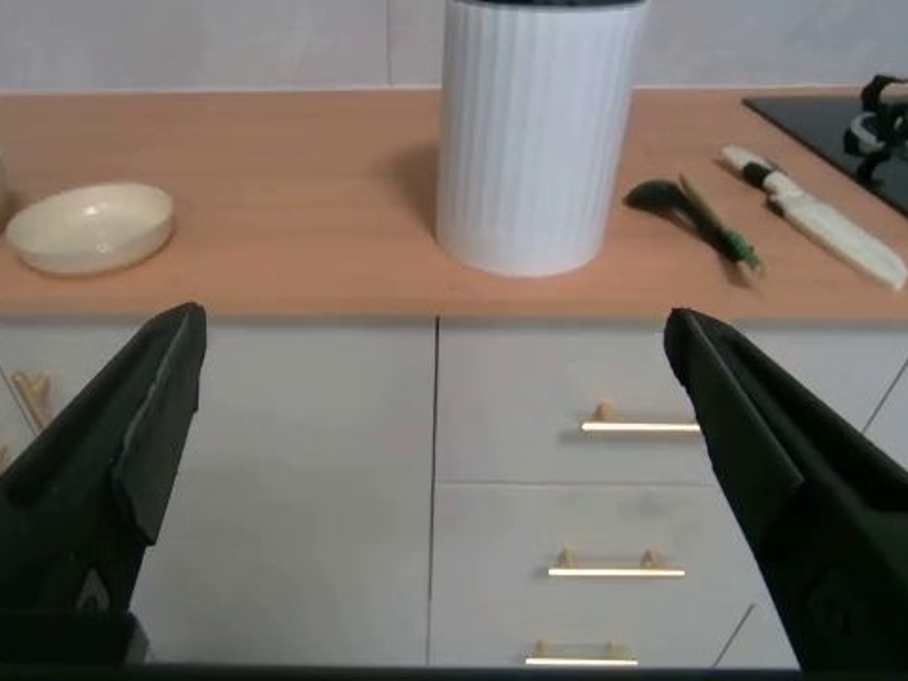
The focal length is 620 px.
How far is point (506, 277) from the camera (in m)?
0.480
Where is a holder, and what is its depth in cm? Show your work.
Pixel: (536, 129)
Edge pixels: (441, 133), (622, 140)
Span in the image = √((622 - 441)² + (140 - 133)²) = 181 px
Physical span ≈ 12.9 cm
Depth = focal length × physical span / span in the image = 620 × 12.9 / 181 = 44.2 cm
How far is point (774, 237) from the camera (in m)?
0.534
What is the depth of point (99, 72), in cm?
92.7
